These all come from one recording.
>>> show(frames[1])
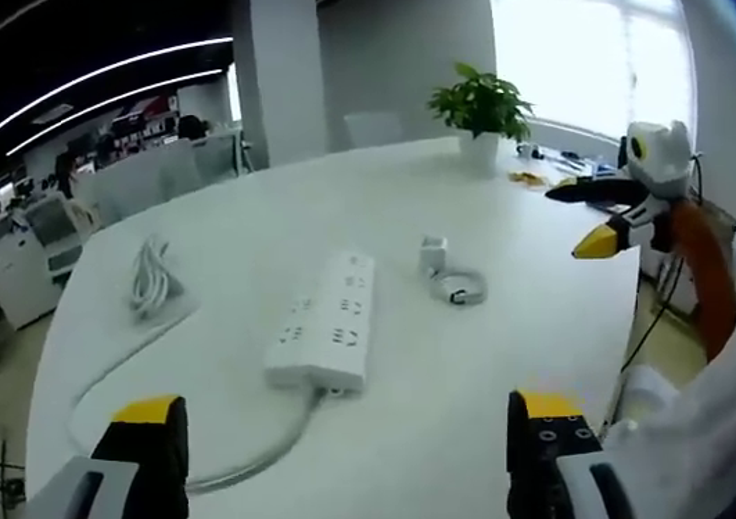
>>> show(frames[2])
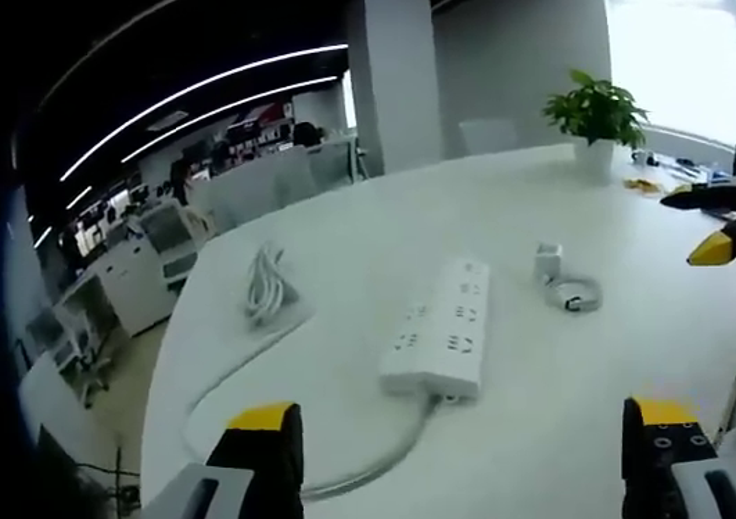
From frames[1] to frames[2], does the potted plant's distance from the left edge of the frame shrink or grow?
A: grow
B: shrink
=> A
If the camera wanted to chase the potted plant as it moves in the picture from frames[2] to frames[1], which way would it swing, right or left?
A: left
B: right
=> A
